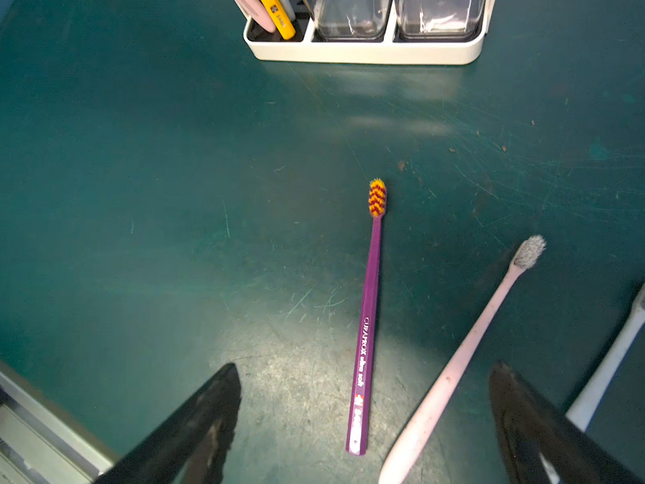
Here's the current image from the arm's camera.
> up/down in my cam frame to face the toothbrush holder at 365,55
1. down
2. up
2
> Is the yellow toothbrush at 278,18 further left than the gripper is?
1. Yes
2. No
1
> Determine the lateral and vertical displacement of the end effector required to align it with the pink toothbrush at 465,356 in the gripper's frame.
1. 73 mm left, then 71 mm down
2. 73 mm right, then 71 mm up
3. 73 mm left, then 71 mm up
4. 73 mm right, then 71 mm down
4
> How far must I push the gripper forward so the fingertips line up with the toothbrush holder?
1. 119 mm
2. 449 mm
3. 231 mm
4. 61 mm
3
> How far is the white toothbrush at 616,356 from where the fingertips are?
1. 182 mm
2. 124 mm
1
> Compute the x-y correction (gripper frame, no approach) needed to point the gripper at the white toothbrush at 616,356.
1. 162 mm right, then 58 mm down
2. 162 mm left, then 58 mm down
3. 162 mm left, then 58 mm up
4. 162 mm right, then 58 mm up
1
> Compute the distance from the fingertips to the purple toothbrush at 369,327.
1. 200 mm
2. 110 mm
2
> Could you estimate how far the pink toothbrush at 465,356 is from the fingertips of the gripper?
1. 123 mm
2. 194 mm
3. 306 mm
1
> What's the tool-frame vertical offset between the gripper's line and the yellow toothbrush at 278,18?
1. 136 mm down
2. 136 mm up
2
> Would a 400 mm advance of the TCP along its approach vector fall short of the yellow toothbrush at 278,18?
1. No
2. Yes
1
